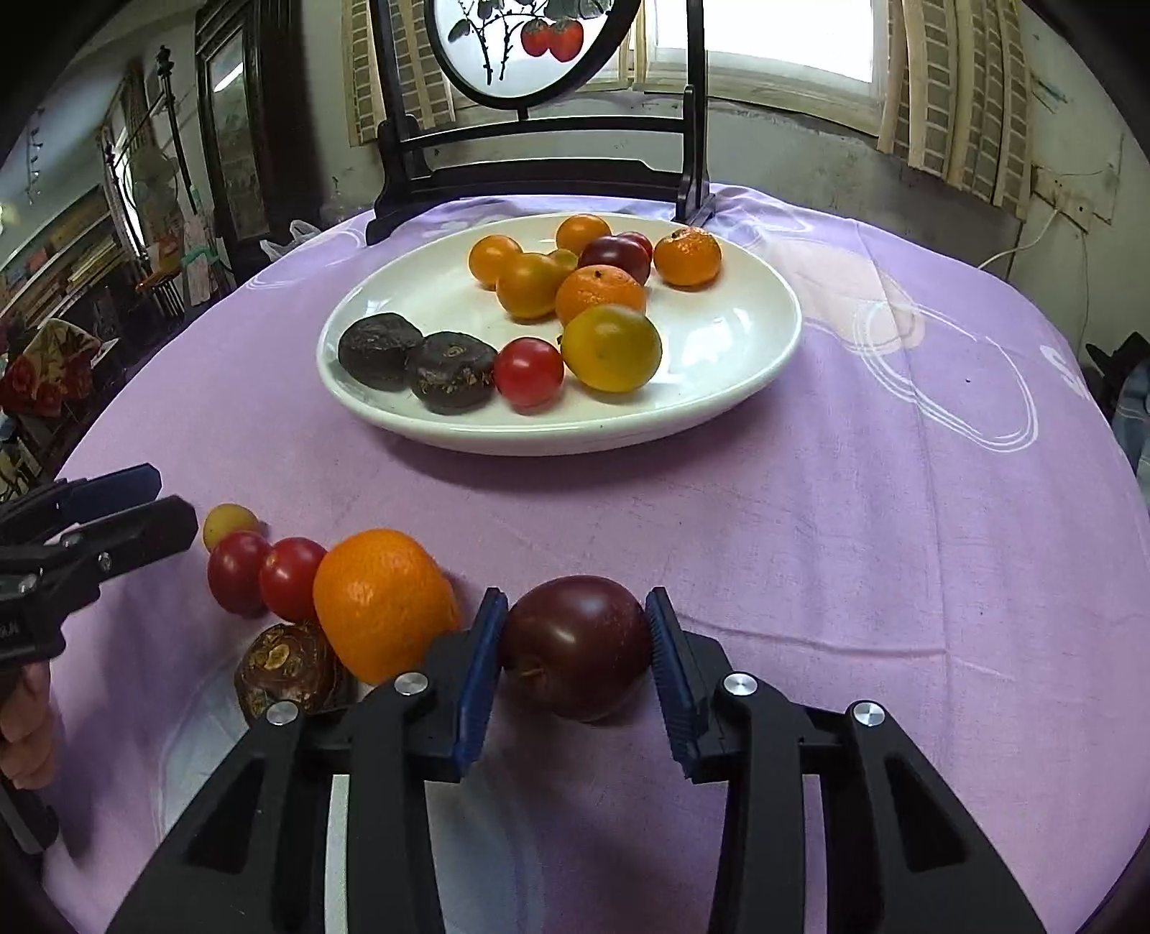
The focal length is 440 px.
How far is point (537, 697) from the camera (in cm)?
10.0
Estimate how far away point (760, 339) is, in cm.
19.9
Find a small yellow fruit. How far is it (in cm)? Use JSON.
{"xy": [228, 524], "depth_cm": 14.2}
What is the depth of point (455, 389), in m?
0.17
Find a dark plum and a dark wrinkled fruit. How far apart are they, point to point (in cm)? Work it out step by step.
Dark plum: pixel (576, 648), depth ~ 9.6 cm
Dark wrinkled fruit: pixel (288, 667), depth ~ 10.4 cm
Gap in the image plane ~ 8.8 cm
Depth gap = 10.4 - 9.6 = 0.8 cm
Straight-line distance = sqrt(gap in the image plane**2 + depth gap**2) = sqrt(8.8**2 + 0.8**2) = 8.8 cm
